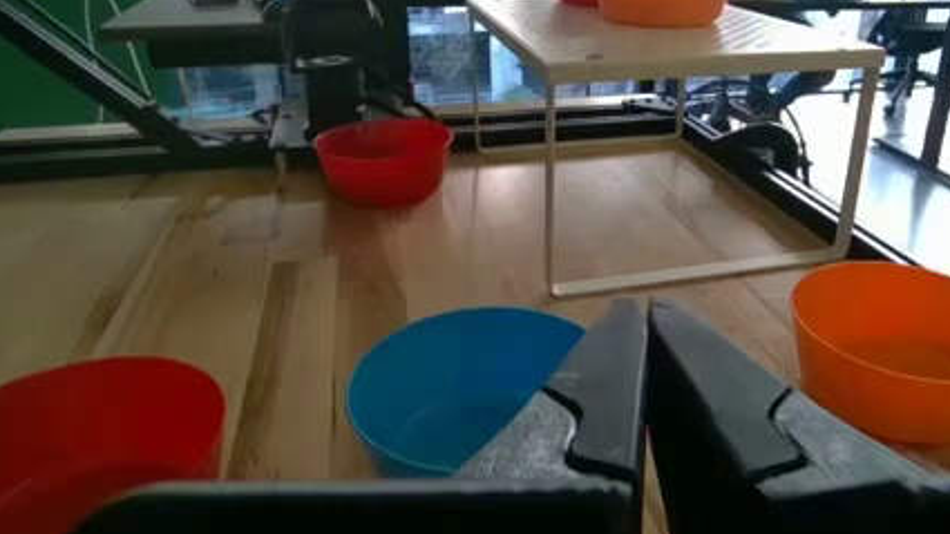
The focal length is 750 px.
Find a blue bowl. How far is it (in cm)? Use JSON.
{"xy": [450, 376], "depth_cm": 37.3}
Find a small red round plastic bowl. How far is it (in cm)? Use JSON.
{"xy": [372, 168], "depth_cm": 59.6}
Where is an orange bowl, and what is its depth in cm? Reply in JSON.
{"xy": [917, 358], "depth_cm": 41.3}
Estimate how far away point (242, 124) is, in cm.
78.8
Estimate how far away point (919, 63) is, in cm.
353.0
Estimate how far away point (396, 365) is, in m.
0.352
